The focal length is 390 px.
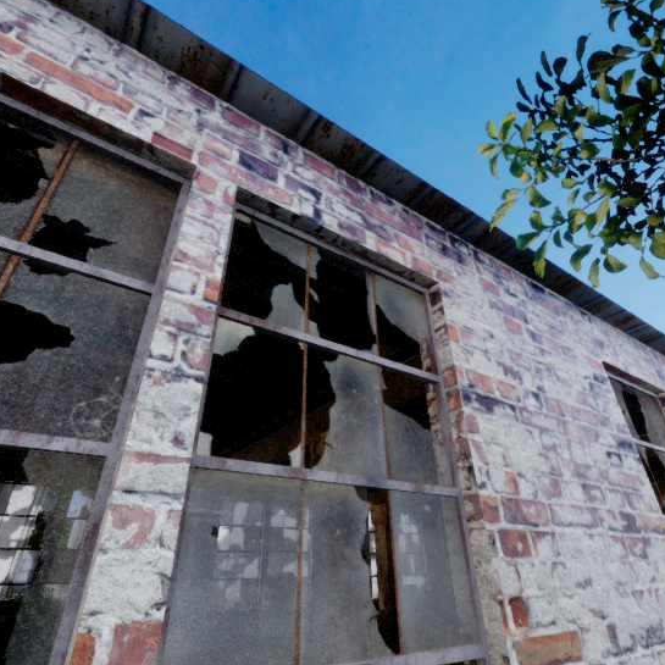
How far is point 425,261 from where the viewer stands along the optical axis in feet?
10.5

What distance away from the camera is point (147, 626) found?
1.23 meters

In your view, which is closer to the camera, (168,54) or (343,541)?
(168,54)

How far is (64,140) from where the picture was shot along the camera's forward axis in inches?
82.0

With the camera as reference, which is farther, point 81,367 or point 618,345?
point 81,367

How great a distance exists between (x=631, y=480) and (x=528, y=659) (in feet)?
7.58

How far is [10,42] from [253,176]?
129cm

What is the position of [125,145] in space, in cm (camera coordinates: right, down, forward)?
(-113, -102, 212)

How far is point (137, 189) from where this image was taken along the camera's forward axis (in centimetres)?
285

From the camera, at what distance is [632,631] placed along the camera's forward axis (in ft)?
8.60

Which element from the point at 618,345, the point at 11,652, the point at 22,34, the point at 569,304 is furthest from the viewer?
the point at 11,652

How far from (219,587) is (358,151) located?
78.8 ft

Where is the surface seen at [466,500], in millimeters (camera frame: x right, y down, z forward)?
(826, 1038, 2416)

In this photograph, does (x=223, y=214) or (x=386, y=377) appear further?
(x=386, y=377)

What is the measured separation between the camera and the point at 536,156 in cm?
225

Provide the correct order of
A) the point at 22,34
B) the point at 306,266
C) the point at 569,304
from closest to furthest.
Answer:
the point at 22,34 < the point at 306,266 < the point at 569,304

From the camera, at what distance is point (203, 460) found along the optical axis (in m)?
1.66

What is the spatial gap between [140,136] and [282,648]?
13.7 metres

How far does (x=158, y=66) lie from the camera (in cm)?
241

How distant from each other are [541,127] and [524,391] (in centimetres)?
194

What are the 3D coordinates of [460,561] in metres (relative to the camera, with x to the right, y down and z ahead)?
(0.76, 1.37, 2.34)

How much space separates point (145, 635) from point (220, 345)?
3968mm

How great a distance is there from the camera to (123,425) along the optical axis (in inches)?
61.1
